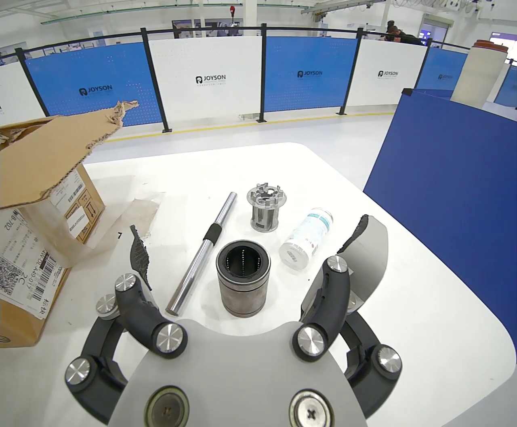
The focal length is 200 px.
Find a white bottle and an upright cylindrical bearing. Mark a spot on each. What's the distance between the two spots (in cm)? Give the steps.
White bottle: at (307, 239), depth ~ 23.2 cm
Upright cylindrical bearing: at (242, 282), depth ~ 16.1 cm
Difference across the image ~ 7.9 cm
Depth difference = 23.2 - 16.1 = 7.1 cm
Total distance = sqrt(difference across the image**2 + depth difference**2) = sqrt(7.9**2 + 7.1**2) = 10.6 cm
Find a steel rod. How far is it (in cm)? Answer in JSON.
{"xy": [203, 252], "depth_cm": 25.7}
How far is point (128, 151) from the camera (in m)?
2.21
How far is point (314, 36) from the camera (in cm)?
252.2
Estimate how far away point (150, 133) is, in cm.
266.4
